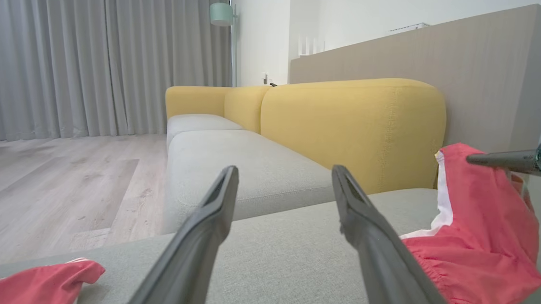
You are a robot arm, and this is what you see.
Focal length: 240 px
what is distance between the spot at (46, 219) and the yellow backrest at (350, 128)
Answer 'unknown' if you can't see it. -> 4.8 feet
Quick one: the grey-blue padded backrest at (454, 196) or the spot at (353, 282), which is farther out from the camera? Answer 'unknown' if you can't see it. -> unknown
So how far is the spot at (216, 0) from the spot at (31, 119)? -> 9.5 feet
